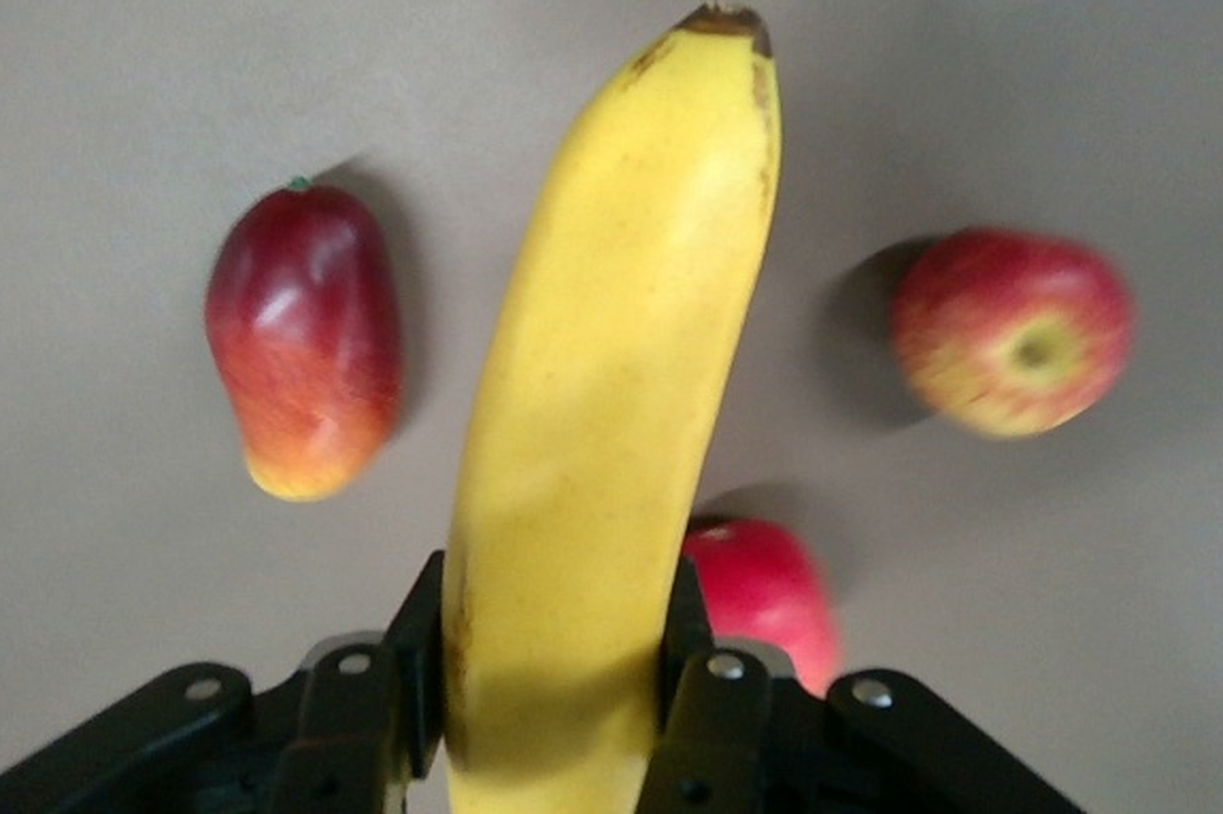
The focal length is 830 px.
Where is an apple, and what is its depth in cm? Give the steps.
Location: (1013, 319)
Endpoints: (1013, 230), (1013, 436)
Size in pixels = 436 − 230 = 206 px
Physical size ≈ 7.1 cm
Depth = focal length × physical size / size in pixels = 830 × 7.1 / 206 = 28.6 cm
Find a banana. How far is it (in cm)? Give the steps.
Location: (634, 273)
Endpoints: (482, 384), (710, 435)
Size in pixels = √((710 − 482)² + (435 − 384)²) = 234 px
Physical size ≈ 3.4 cm
Depth = focal length × physical size / size in pixels = 830 × 3.4 / 234 = 12.1 cm
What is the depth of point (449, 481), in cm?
35.6
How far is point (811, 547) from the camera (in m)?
0.367
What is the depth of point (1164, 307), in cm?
33.6
